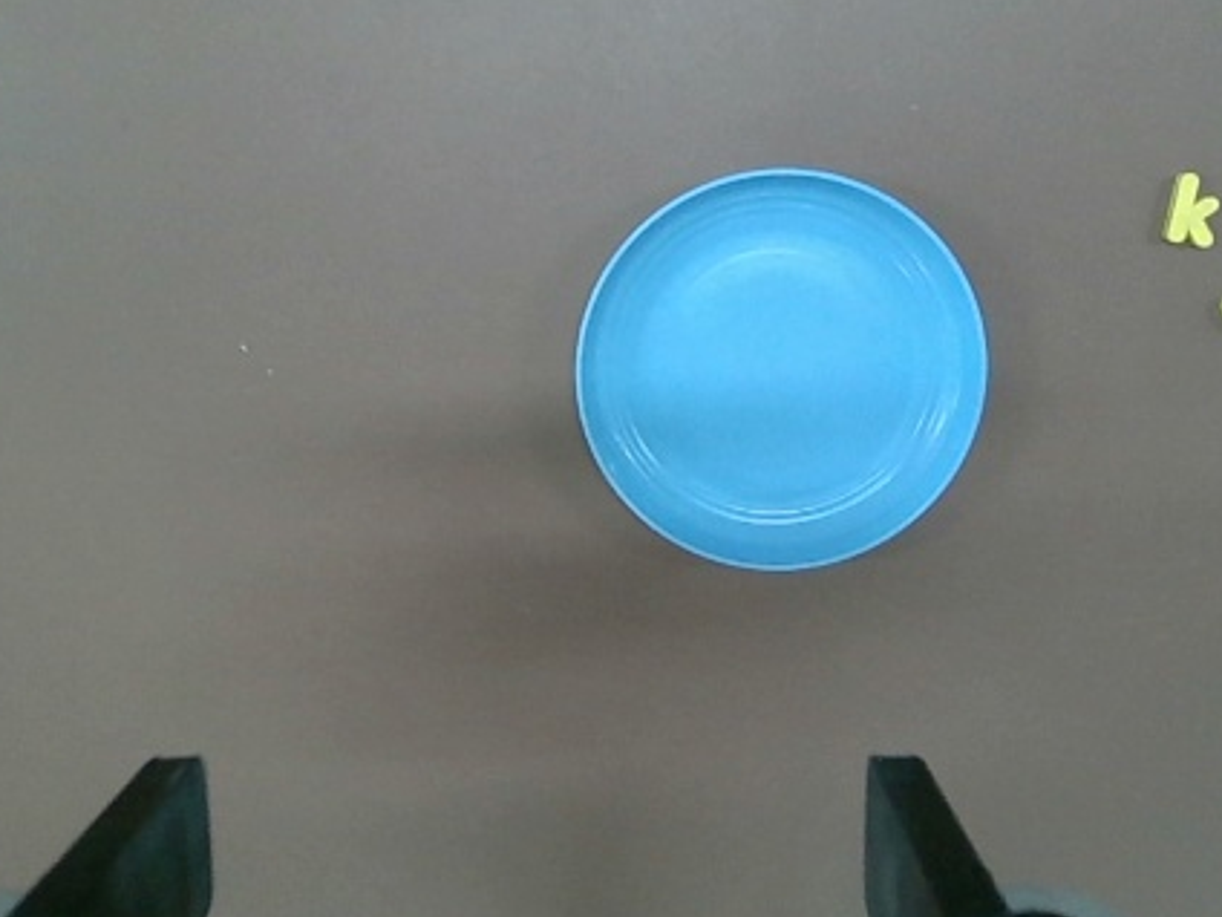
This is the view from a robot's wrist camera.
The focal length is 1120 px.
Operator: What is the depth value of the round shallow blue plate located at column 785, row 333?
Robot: 55 centimetres.
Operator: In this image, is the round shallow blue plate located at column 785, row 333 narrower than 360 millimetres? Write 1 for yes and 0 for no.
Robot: 1
